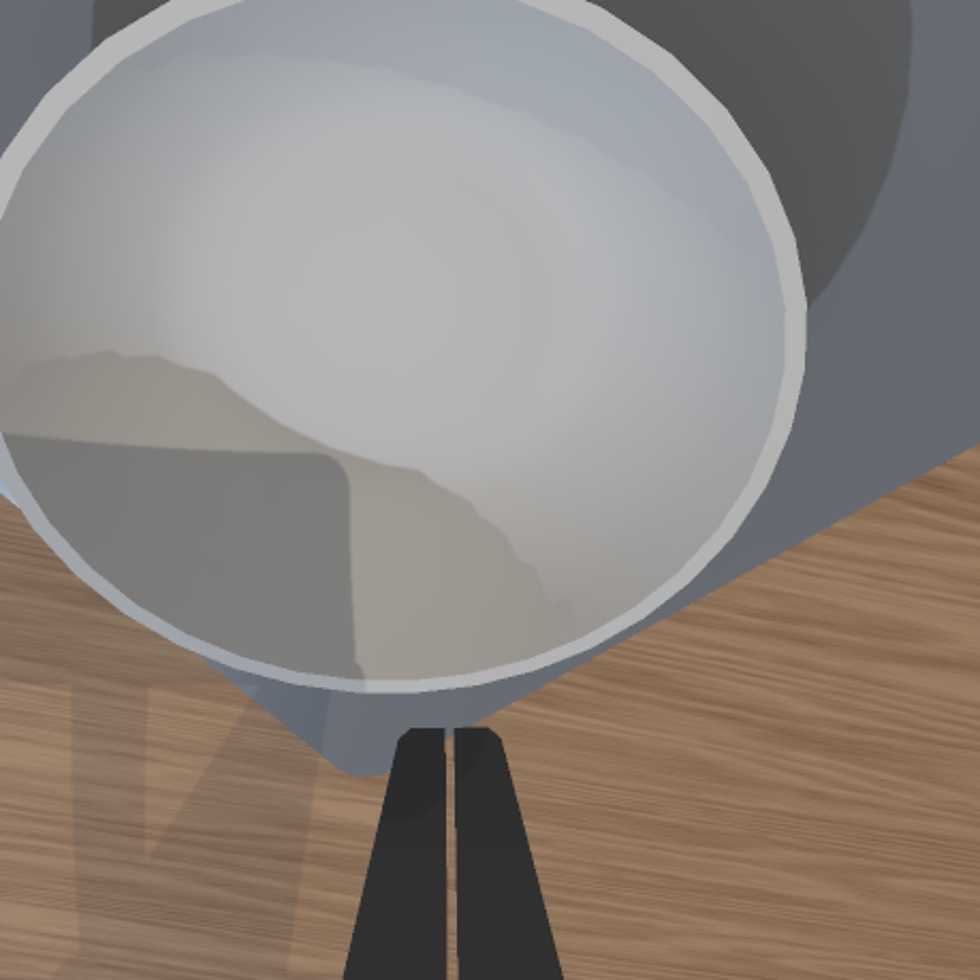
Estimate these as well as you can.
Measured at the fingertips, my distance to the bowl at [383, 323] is 89 millimetres.
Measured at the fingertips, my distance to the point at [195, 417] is 95 millimetres.
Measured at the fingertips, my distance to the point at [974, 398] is 135 millimetres.
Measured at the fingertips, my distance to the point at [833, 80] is 118 millimetres.
